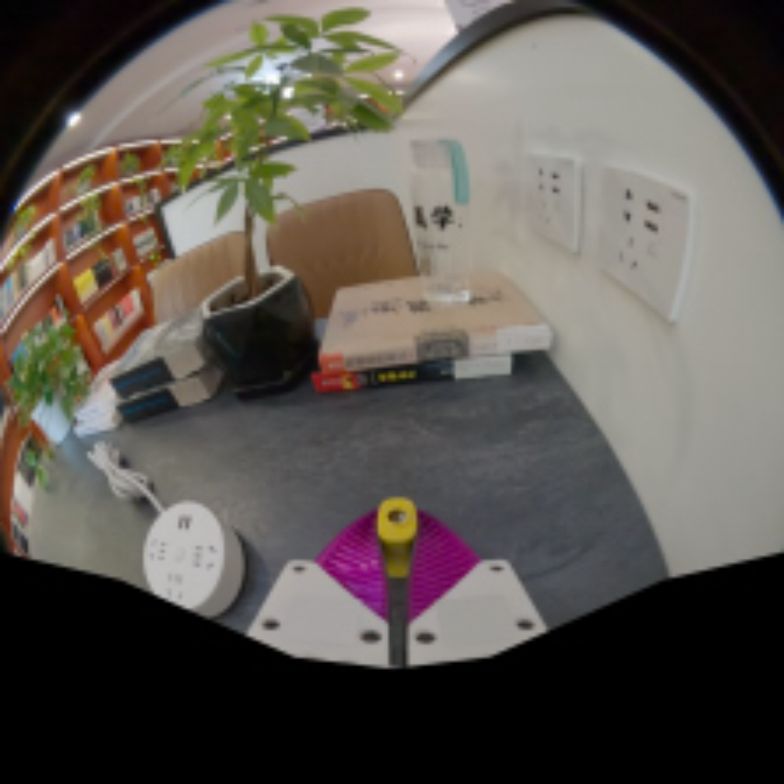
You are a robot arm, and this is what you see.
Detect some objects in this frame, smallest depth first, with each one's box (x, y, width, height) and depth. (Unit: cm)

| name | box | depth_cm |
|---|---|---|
| round white power strip | [144, 500, 101, 116] | 16.3 |
| white wall socket | [525, 154, 56, 98] | 19.9 |
| black plant pot | [203, 266, 115, 133] | 29.4 |
| book | [312, 354, 213, 38] | 29.9 |
| book | [318, 270, 235, 104] | 32.0 |
| brown chair | [150, 231, 95, 91] | 72.3 |
| brown chair | [266, 189, 150, 129] | 78.5 |

